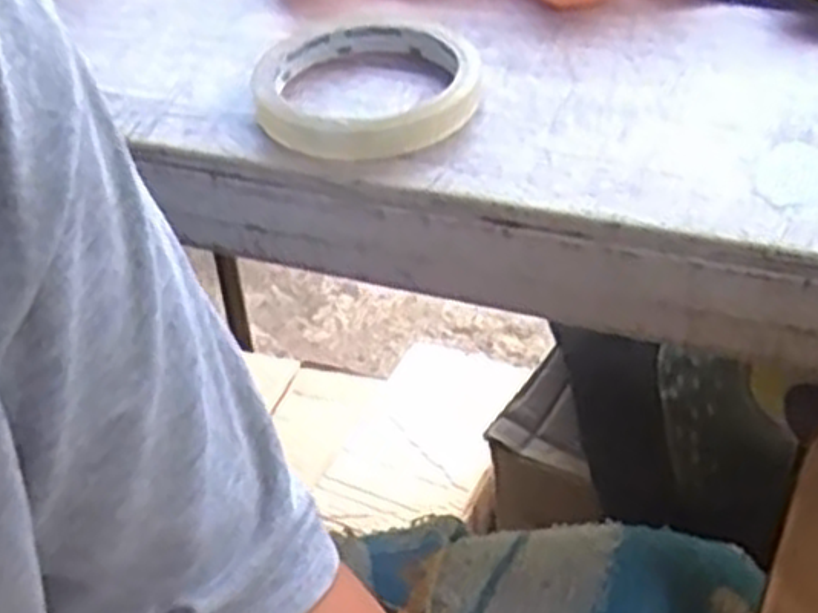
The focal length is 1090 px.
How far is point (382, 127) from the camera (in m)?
0.429
